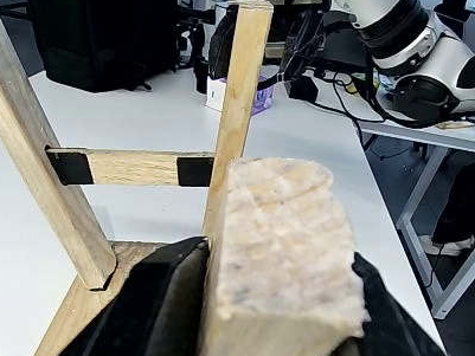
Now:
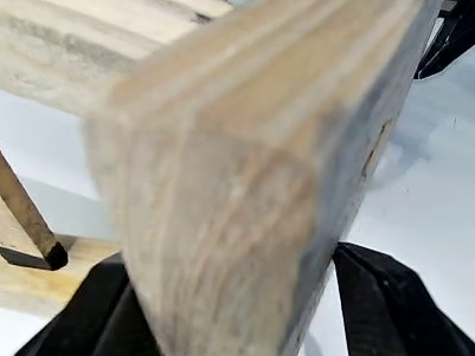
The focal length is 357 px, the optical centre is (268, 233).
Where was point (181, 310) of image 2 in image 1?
moved
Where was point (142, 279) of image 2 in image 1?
moved
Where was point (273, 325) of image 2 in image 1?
moved
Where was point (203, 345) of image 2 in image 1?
moved
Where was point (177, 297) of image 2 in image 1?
moved
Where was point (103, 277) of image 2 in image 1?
on the gripper
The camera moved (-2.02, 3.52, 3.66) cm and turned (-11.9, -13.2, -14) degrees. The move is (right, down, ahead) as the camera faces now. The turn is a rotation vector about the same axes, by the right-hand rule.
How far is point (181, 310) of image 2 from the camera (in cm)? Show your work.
Match in image 1: it moved, so can't triangulate
Depth by eye ≈ 6.5 cm
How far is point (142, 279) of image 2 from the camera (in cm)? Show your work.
Match in image 1: it moved, so can't triangulate
Depth by eye ≈ 6.3 cm
